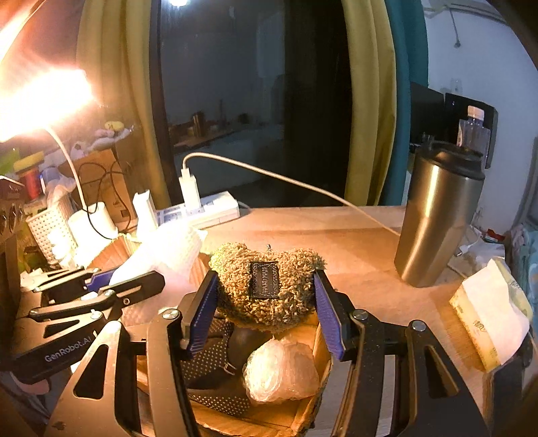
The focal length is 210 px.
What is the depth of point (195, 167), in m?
0.650
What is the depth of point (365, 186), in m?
0.752
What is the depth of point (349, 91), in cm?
65.3
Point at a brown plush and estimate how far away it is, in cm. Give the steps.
Position in the image: (266, 286)
Opposite edges: (219, 284), (313, 292)
Size in the image = √((313 − 219)² + (292 − 284)²) = 94 px
Real size ≈ 5.2 cm
Depth = focal length × real size / size in the image = 210 × 5.2 / 94 = 11.6 cm
